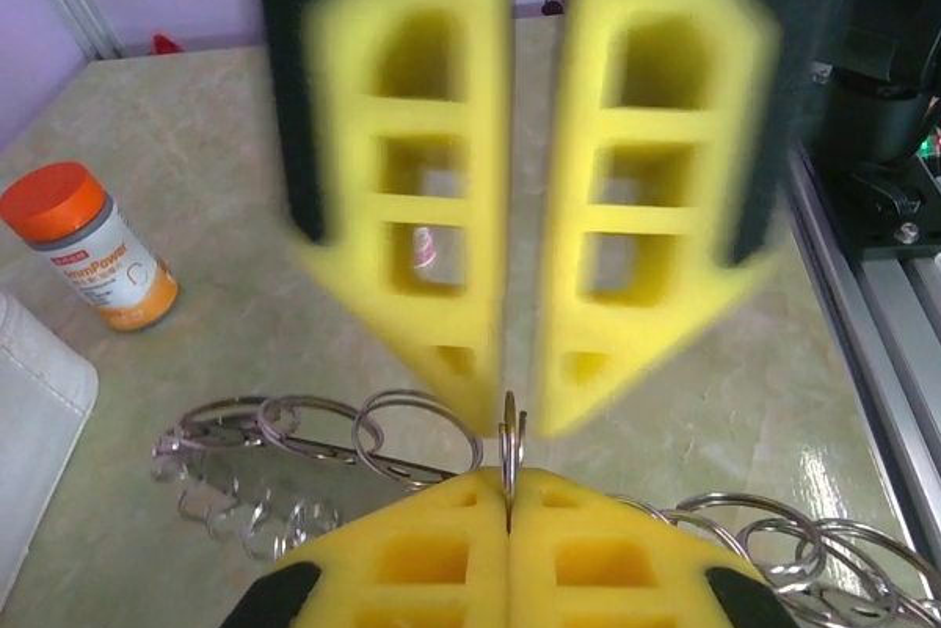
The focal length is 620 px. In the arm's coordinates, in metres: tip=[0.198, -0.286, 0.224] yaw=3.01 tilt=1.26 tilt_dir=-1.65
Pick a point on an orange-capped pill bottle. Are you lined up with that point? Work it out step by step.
Orange-capped pill bottle: pixel (94, 247)
Where the gripper would land if lowered straight down: (509, 462)
Error right in the picture ~ -0.272 m
Error up in the picture ~ 0.210 m
Picture right, in the arm's axes = (cos(yaw), sin(yaw)) = (cos(3.01), sin(3.01)) = (-0.991, 0.131)
Picture up, in the arm's axes = (-sin(yaw), cos(yaw)) = (-0.131, -0.991)
Move = error right * picture right + error up * picture up = -0.272 * (-0.991, 0.131) + 0.210 * (-0.131, -0.991) = (0.242, -0.244) m
Goal = tip + move = (0.198, -0.286) + (0.242, -0.244) = (0.440, -0.530) m
Length of the move = sqrt(0.242**2 + (-0.244)**2) = 0.344 m
Lined up (within 0.02 m)? 0.344 >= 0.02, so no
